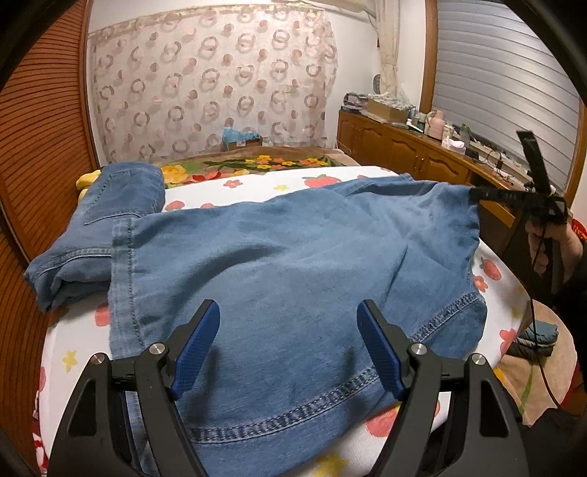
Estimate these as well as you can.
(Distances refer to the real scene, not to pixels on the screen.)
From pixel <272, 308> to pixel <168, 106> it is one thousand nine hundred seventy-one millimetres.
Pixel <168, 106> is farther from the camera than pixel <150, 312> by one thousand two hundred seventy-nine millimetres.
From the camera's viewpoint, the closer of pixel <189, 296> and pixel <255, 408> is pixel <255, 408>.
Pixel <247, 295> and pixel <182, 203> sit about two hundred fifty millimetres from each other.
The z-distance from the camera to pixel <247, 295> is one hundred fifty-two millimetres.
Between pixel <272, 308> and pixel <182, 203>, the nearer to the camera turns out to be pixel <272, 308>.
